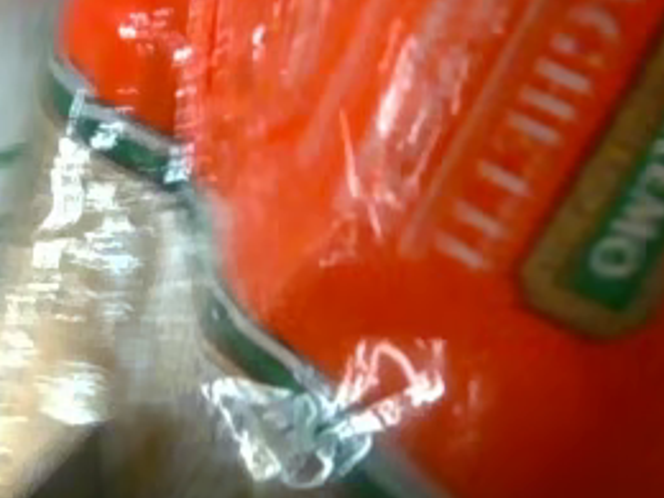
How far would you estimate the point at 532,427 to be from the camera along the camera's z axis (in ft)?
0.23

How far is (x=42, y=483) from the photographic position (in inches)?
3.05

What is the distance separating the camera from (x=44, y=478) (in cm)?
7.8

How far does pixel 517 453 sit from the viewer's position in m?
0.07
